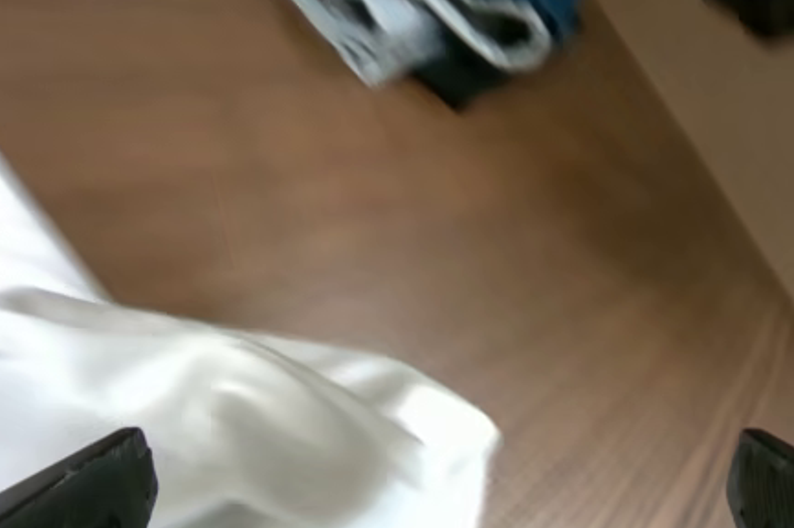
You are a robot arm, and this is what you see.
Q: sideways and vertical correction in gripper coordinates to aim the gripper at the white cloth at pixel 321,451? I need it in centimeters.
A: To center the white cloth at pixel 321,451 on the tool axis, the gripper moves 4.9 cm left and 10.6 cm down.
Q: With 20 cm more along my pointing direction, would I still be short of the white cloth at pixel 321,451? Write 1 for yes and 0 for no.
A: 0
